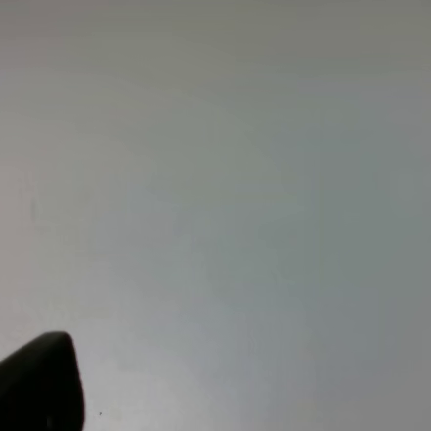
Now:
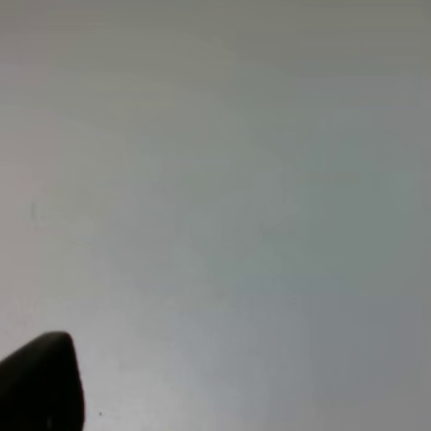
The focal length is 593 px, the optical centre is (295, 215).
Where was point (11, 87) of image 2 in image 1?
[10, 87]
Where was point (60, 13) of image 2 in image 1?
[59, 13]
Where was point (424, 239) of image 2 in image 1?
[424, 240]
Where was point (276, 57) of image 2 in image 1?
[275, 57]
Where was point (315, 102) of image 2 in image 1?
[314, 102]
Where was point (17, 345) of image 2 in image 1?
[16, 345]
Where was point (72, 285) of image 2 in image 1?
[72, 286]
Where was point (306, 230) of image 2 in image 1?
[306, 230]
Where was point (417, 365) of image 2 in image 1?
[417, 365]
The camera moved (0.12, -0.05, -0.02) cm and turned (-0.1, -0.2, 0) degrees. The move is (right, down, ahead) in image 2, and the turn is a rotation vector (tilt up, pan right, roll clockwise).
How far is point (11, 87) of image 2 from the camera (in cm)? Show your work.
Match in image 1: (10, 87)
Lens distortion: small
Without the rotation = (10, 87) rotated by (0.1, 0.2, 0) degrees = (12, 86)
Parallax in x = 12 − 11 = 1 px, too small to triangulate
Depth ≈ 46.7 cm
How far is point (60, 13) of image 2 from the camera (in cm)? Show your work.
Match in image 1: (59, 13)
Lens distortion: small
Without the rotation = (59, 13) rotated by (0.1, 0.2, 0) degrees = (61, 12)
Parallax in x = 61 − 60 = 1 px, too small to triangulate
Depth ≈ 51.3 cm
